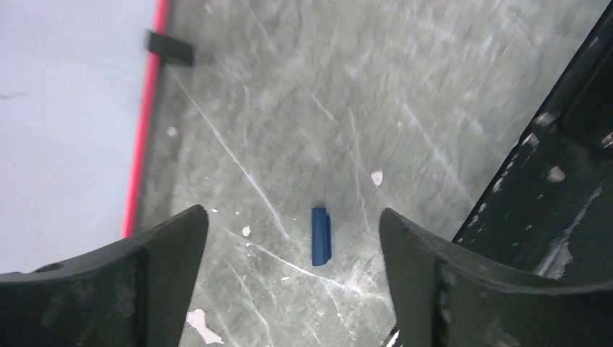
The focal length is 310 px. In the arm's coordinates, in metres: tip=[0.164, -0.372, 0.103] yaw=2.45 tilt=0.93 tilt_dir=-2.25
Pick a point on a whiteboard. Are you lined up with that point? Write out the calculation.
Whiteboard: at (73, 53)
Spot straight below the gripper: (300, 203)
Error right in the image ~ -0.128 m
Error up in the image ~ 0.087 m
Image right, in the arm's axes = (cos(yaw), sin(yaw)) = (cos(2.45), sin(2.45)) = (-0.770, 0.638)
Image up, in the arm's axes = (-sin(yaw), cos(yaw)) = (-0.638, -0.770)
Move = error right * image right + error up * image up = -0.128 * (-0.770, 0.638) + 0.087 * (-0.638, -0.770) = (0.043, -0.149) m
Goal = tip + move = (0.164, -0.372) + (0.043, -0.149) = (0.207, -0.521) m
Distance to move = sqrt(0.043**2 + (-0.149)**2) = 0.155 m
Lined up (within 0.02 m)? 0.155 >= 0.02, so no
